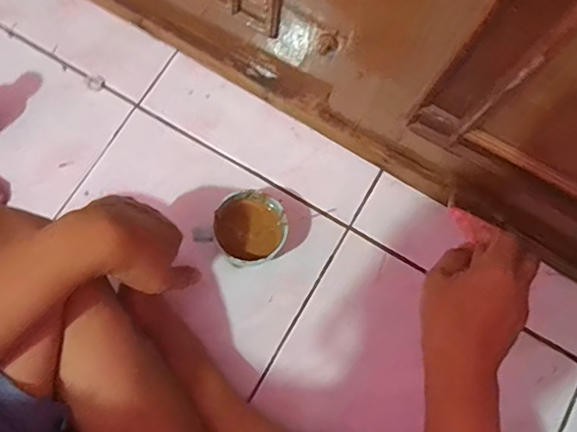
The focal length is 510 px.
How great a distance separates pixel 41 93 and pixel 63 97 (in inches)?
1.28

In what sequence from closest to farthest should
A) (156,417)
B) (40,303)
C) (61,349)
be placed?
(40,303), (61,349), (156,417)

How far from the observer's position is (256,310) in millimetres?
575

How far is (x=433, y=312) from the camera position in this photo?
426 millimetres

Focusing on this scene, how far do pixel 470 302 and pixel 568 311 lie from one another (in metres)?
0.365

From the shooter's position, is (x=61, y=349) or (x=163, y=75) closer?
(x=61, y=349)

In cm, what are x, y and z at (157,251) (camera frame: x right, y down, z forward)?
(-10.9, 3.0, 41.4)

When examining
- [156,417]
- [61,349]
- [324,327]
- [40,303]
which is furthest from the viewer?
[324,327]

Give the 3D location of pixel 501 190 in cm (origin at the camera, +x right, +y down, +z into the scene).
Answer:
(22.8, -2.7, 57.1)

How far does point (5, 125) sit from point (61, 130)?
74 mm

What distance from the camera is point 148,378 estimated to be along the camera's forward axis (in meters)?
0.437

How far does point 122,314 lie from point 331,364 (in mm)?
253

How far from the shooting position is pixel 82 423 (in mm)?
400

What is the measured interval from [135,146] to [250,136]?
0.472 feet

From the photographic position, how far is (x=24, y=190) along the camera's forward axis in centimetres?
58.9

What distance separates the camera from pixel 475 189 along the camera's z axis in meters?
0.582

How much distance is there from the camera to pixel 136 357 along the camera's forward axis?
433mm

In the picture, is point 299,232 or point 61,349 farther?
point 299,232

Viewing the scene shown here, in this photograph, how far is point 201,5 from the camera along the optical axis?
682mm

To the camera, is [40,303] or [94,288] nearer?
[40,303]

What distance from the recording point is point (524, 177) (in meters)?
0.555

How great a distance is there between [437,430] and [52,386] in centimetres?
29.3

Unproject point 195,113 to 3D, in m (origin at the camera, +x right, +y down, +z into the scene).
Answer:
(-0.119, -0.130, 0.640)
